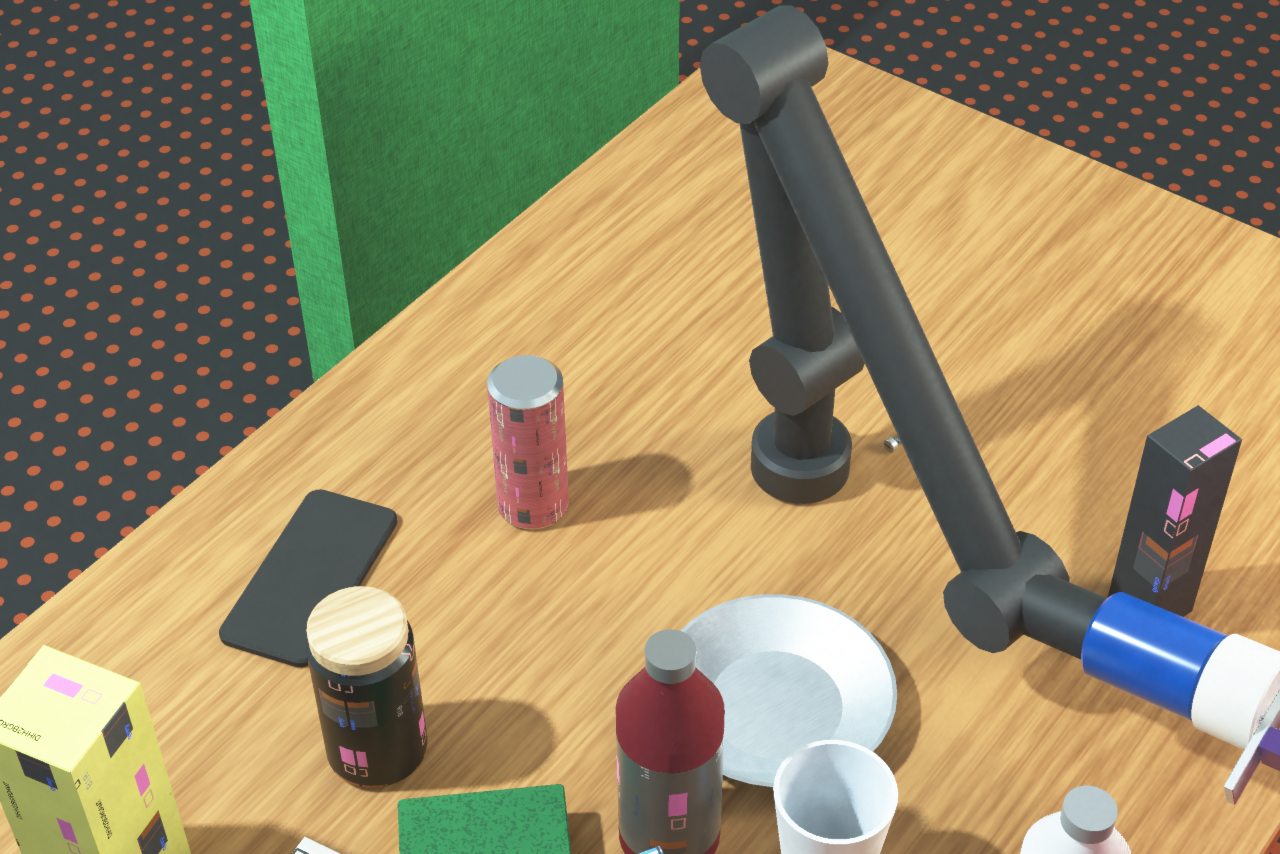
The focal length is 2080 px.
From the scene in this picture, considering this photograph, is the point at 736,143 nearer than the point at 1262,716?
No

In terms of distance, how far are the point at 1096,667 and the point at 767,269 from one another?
1.141ft

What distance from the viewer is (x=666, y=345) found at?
166.0 cm

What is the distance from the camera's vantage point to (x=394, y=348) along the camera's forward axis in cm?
166.0

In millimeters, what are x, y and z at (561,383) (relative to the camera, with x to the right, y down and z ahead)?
(-55, -30, 1445)

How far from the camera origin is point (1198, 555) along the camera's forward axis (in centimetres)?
141.3

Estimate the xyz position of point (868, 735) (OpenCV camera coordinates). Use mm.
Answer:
(151, 204, 1374)

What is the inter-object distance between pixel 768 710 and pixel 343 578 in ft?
1.050

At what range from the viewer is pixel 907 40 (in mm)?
3502

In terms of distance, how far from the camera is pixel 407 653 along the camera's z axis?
1.299 m

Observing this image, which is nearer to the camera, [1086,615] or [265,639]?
[1086,615]

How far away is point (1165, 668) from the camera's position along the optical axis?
1275 millimetres

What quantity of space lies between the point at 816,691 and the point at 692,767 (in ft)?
0.656

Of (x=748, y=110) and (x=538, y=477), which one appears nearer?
(x=748, y=110)

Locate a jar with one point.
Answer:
[366,686]

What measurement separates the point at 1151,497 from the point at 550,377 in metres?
0.415

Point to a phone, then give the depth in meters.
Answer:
[306,573], 1.487 meters

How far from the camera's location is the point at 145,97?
340.7 cm

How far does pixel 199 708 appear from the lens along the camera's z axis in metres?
1.415
